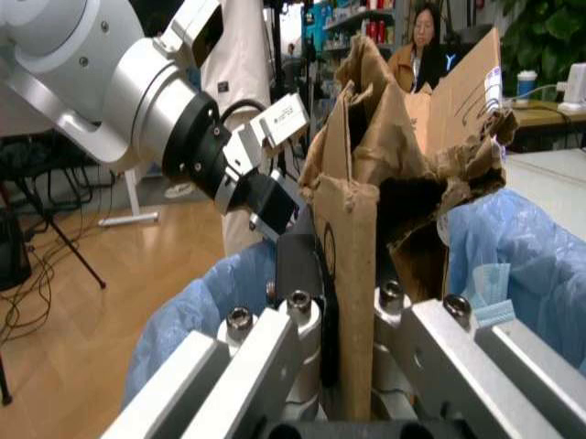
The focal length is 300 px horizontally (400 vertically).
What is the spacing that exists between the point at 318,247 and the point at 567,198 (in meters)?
0.68

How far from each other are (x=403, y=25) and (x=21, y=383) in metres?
3.21

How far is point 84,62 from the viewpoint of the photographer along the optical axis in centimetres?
23.9

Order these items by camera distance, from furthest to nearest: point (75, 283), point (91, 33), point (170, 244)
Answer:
1. point (170, 244)
2. point (75, 283)
3. point (91, 33)

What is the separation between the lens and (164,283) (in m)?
1.84

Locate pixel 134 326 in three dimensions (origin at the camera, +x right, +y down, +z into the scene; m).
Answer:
(-0.833, 0.424, 1.557)

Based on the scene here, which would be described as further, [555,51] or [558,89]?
[555,51]

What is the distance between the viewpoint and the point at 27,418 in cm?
115.4

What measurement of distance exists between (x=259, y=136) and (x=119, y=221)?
267.5 centimetres

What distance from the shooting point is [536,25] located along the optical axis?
213.5 cm

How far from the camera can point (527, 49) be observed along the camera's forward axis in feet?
7.23

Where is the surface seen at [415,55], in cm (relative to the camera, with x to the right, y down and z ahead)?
(90.3, -89.8, 216.2)

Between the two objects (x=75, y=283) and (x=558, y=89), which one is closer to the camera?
(x=558, y=89)

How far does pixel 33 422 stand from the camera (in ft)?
3.75

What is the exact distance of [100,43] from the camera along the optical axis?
0.24m

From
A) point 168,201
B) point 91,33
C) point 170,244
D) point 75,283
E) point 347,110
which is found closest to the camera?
point 347,110

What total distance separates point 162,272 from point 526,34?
9.572 ft

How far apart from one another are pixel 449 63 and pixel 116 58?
6.108ft

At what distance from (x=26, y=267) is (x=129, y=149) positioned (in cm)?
232.6

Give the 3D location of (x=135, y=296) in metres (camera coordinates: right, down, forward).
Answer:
(-0.921, 0.345, 1.746)

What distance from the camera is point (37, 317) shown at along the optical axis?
1628 millimetres

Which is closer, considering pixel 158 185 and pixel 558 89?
pixel 558 89

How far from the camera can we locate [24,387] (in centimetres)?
126.9
